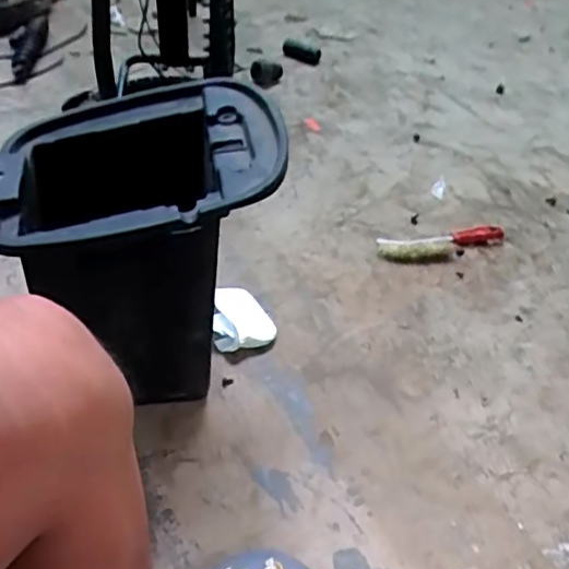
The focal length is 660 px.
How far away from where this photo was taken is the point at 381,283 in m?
1.029

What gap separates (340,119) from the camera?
1.393m

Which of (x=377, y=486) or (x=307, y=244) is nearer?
(x=377, y=486)

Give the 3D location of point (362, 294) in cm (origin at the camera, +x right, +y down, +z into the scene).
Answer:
(12.0, 1.5, 101.6)

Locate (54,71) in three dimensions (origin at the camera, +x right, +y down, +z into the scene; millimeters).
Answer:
(-454, -420, 1307)

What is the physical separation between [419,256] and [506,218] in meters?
0.236

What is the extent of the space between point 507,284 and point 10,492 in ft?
2.955

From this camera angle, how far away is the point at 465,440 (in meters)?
0.830

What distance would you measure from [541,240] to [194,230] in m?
0.744

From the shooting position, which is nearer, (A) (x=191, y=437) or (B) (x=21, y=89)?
(A) (x=191, y=437)

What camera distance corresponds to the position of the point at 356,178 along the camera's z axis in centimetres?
123.4

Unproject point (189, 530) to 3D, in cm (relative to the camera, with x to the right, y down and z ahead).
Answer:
(-10.6, 27.4, 72.7)

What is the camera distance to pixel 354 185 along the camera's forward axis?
122.0 cm

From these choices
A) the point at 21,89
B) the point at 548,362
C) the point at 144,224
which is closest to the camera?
the point at 144,224

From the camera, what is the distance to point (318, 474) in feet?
2.561

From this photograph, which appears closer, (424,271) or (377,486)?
(377,486)

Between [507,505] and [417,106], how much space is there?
932 mm

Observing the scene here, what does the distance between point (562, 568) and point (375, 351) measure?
0.359 m

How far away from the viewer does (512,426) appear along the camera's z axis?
0.855 metres

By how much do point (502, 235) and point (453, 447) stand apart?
456mm

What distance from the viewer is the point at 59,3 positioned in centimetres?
133.1

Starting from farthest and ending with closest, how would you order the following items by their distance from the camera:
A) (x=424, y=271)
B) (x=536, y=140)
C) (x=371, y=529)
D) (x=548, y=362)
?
(x=536, y=140) → (x=424, y=271) → (x=548, y=362) → (x=371, y=529)

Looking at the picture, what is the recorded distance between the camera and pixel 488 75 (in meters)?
1.605
